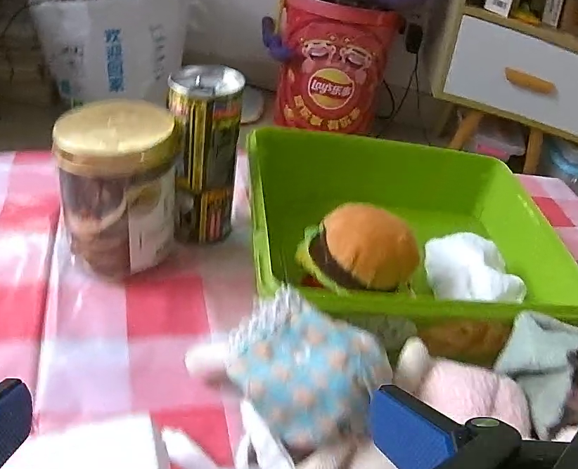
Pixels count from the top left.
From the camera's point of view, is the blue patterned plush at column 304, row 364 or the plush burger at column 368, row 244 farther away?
plush burger
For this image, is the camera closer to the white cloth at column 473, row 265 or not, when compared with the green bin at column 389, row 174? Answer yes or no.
Yes
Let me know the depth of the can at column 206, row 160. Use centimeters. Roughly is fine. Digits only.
37
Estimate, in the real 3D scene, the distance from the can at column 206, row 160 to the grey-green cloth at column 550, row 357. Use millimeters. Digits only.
259
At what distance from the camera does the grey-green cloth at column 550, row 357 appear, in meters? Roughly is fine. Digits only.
0.26
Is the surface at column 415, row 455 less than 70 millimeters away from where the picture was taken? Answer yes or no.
No
